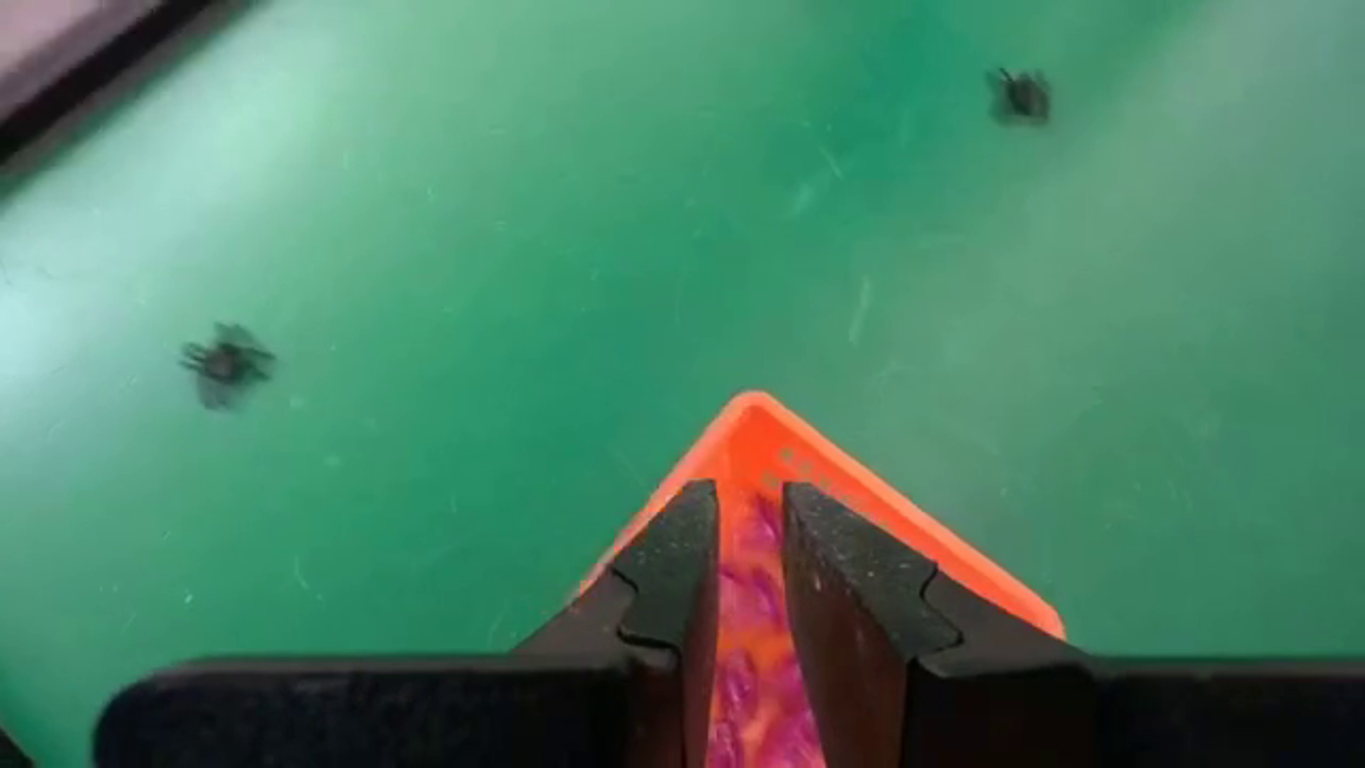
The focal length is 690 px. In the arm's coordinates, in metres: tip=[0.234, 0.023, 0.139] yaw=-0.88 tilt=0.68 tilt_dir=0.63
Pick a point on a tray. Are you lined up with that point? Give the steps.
Tray: at (751, 427)
Where the gripper would land if lowered straight down: (698, 575)
Offset right in the picture: about 0.013 m
Offset up in the picture: about 0.041 m
Picture right, in the arm's axes = (cos(yaw), sin(yaw)) = (cos(-0.88), sin(-0.88)) = (0.637, -0.771)
Picture up, in the arm's axes = (-sin(yaw), cos(yaw)) = (0.771, 0.637)
Move = offset right * picture right + offset up * picture up = 0.013 * (0.637, -0.771) + 0.041 * (0.771, 0.637) = (0.040, 0.016) m
New position = tip + move = (0.234, 0.023) + (0.040, 0.016) = (0.274, 0.039) m
Distance to move = sqrt(0.040^2 + 0.016^2) = 0.043 m
Lined up (within 0.02 m)? 0.043 >= 0.02, so no
